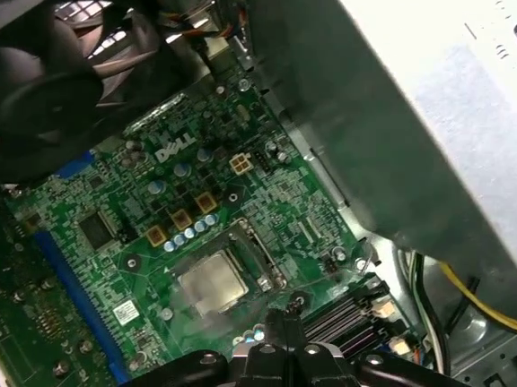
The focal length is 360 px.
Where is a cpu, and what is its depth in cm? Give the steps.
Location: (212, 282)
Endpoints: (198, 262), (229, 308)
Span in the image = sqrt((229 - 198)^2 + (308 - 262)^2) = 55 px
True span: about 3.3 cm
Depth = focal length * true span / span in the image = 360 * 3.3 / 55 = 21.6 cm
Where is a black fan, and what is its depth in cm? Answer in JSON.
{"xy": [37, 74], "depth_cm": 11.0}
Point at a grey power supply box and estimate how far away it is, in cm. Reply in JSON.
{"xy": [441, 91], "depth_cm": 7.9}
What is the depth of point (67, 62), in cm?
11.7
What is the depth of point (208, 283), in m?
0.21
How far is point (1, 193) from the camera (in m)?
0.21
